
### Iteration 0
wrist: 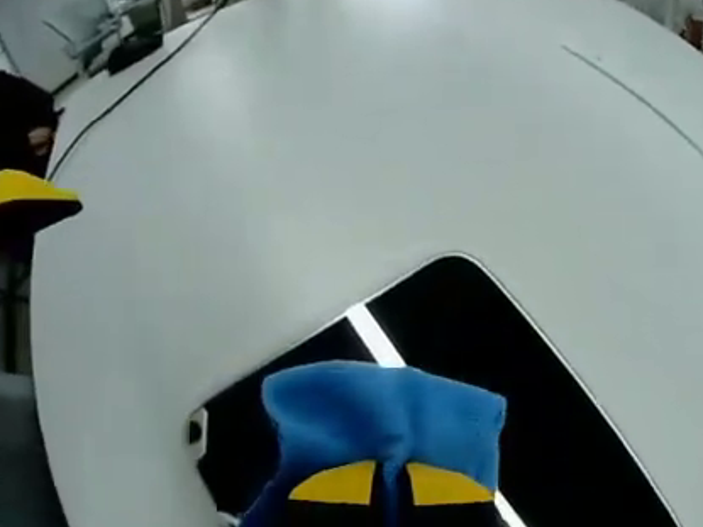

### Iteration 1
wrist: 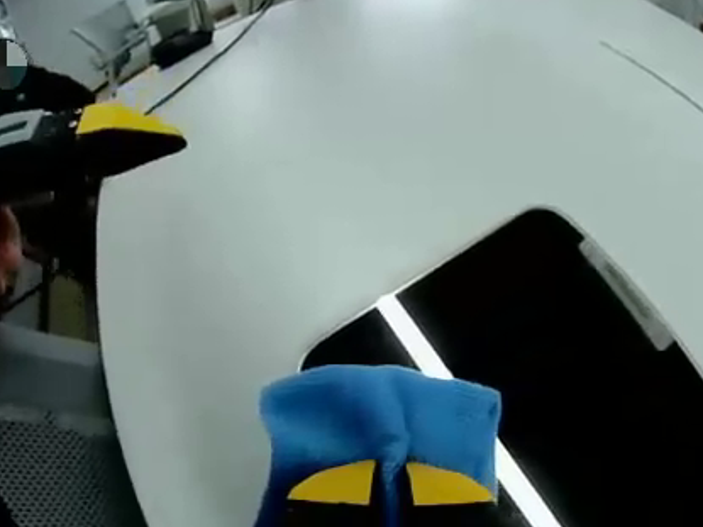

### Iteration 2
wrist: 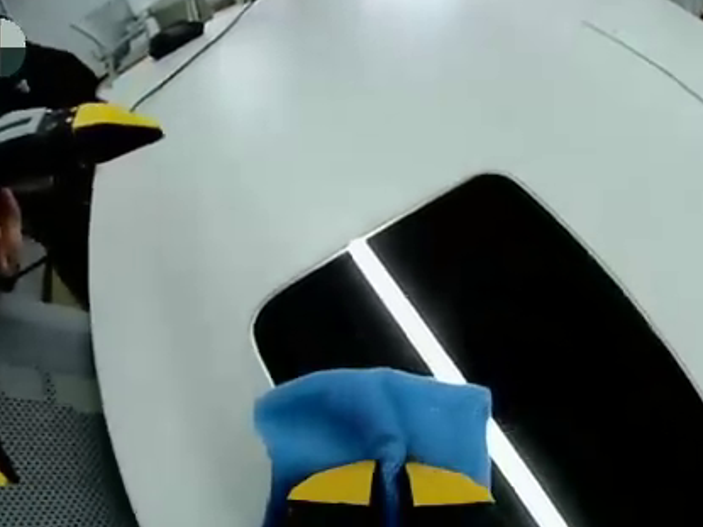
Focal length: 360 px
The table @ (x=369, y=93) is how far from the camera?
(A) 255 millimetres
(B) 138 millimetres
A
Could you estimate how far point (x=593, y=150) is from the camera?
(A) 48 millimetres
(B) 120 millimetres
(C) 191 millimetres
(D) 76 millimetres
C
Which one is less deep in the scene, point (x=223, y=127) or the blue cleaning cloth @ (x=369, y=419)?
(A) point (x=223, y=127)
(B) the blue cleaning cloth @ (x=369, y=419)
B
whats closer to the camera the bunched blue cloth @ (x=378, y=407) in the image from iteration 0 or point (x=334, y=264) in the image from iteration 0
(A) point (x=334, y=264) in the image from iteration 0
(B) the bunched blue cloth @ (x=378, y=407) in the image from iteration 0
B
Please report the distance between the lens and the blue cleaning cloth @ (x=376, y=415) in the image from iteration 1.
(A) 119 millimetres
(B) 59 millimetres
A
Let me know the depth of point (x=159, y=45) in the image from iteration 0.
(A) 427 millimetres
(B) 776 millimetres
A
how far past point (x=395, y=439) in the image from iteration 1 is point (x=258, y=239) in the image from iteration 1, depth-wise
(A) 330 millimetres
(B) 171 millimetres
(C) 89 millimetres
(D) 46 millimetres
C
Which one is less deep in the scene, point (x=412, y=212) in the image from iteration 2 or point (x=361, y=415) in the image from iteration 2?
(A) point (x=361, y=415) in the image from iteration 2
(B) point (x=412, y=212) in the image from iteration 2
A
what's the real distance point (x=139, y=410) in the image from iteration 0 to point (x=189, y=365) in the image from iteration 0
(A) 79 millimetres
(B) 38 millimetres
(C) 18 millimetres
B
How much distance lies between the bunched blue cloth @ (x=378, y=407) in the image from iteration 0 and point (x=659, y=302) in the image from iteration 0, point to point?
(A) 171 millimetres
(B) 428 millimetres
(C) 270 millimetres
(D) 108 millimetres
A
